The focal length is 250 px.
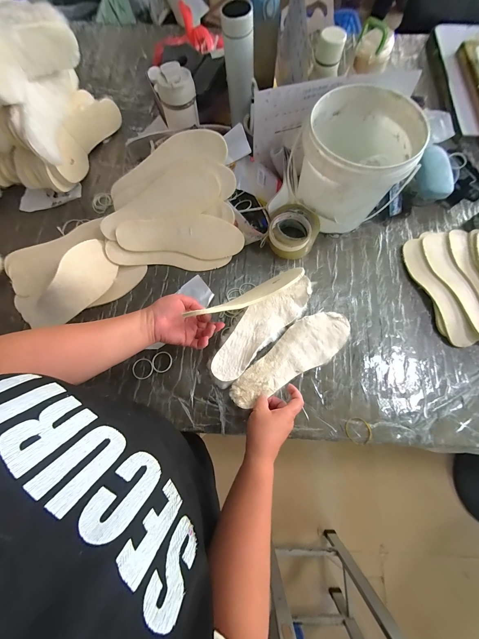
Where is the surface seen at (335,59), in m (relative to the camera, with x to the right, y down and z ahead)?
(0.180, -0.485, 0.463)

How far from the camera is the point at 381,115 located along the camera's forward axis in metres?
0.500

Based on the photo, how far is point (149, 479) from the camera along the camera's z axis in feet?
0.702

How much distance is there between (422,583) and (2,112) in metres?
1.943

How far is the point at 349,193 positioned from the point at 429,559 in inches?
57.13

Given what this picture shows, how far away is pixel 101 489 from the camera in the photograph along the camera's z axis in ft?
0.626

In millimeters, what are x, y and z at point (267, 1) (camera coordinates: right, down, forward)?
(56, -639, 500)

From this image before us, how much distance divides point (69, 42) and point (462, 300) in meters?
0.968

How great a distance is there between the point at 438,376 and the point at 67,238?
856 millimetres

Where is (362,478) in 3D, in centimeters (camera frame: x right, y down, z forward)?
(55.2, 71.4, 111.6)

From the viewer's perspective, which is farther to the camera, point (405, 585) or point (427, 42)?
point (405, 585)

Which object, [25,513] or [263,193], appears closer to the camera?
[25,513]

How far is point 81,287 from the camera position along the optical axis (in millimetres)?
497

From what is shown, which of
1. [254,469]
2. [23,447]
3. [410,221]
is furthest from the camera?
[410,221]

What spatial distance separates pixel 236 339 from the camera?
1.669 feet

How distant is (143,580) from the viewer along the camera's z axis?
16.7 centimetres

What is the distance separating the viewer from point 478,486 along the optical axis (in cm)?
110.4

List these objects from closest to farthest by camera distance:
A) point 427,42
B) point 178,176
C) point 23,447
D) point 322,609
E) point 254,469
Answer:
point 23,447, point 254,469, point 178,176, point 427,42, point 322,609

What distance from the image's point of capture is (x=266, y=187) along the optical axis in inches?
23.00

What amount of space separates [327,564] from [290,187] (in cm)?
146.6

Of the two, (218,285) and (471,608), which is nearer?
(218,285)

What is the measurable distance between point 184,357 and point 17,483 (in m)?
0.350

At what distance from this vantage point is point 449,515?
104.0 cm
